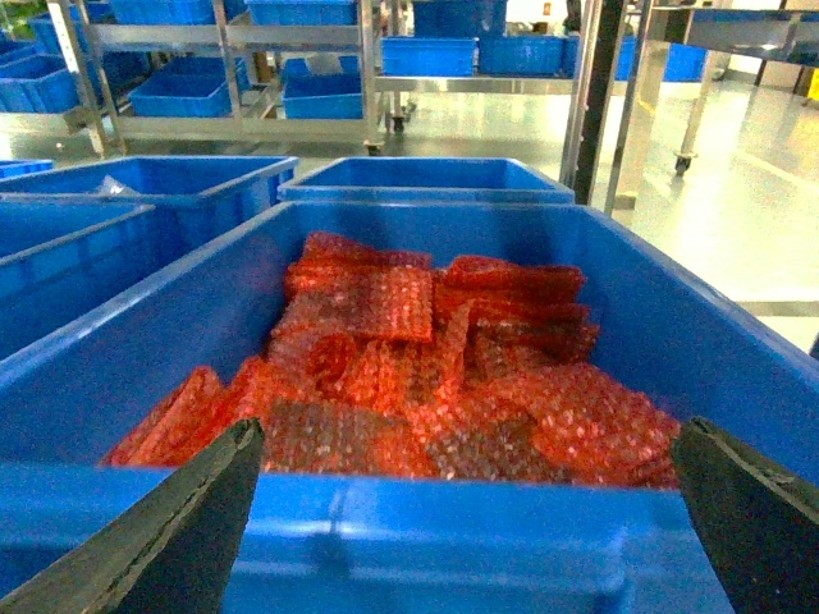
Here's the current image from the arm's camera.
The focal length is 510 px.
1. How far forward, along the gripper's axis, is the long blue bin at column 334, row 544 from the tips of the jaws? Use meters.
About 0.006 meters
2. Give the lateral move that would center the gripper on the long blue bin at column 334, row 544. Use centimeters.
3.1 centimeters to the left
